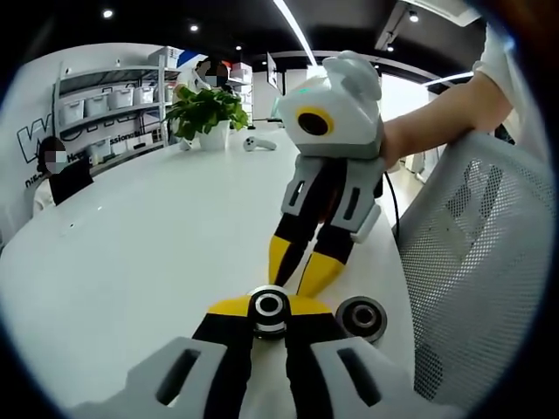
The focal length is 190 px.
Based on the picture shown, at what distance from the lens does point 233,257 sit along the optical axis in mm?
191

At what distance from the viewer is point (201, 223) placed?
249 mm

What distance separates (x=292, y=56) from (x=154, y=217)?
5.793 meters

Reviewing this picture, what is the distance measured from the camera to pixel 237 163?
0.529 meters

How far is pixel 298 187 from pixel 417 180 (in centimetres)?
424.3

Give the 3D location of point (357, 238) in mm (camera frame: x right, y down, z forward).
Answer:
(59, 19, 122)

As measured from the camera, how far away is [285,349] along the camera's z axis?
105mm

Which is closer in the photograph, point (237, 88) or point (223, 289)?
point (223, 289)

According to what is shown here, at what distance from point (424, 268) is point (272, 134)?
47.43 inches

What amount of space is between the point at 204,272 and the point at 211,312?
0.097 m

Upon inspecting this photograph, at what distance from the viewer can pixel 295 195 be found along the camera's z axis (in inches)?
6.61

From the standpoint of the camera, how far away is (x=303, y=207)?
159mm

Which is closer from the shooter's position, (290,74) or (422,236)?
(422,236)

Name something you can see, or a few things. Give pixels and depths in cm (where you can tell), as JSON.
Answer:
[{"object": "potted plant", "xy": [203, 109], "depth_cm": 61.8}, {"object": "mesh chair", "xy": [472, 262]}, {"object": "wheel", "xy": [268, 310], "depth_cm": 11.6}]

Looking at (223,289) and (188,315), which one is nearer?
(188,315)

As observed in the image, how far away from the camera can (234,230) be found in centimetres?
23.4

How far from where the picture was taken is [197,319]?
4.85 inches

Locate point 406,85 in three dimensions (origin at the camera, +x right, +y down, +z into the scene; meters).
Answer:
(3.995, -3.873, 3.519)
